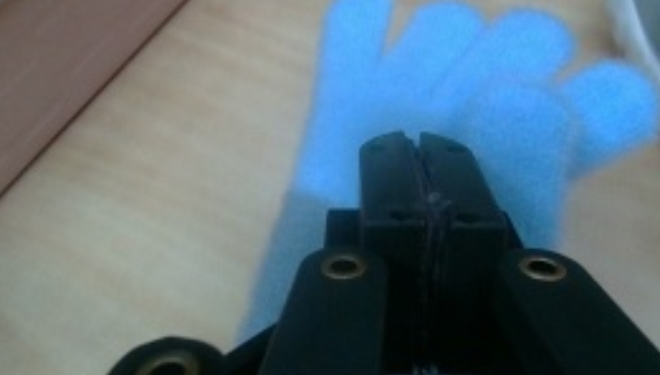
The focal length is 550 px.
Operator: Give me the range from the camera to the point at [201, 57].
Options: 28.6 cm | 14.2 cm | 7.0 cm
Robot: 28.6 cm
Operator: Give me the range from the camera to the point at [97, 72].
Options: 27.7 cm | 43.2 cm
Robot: 27.7 cm
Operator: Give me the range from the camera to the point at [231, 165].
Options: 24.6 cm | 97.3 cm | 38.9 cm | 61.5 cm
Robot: 24.6 cm
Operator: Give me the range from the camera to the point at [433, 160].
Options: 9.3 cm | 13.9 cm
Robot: 9.3 cm
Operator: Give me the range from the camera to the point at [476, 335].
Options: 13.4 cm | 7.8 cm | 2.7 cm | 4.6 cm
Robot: 7.8 cm
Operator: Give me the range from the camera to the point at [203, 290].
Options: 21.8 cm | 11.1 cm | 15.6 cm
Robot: 21.8 cm
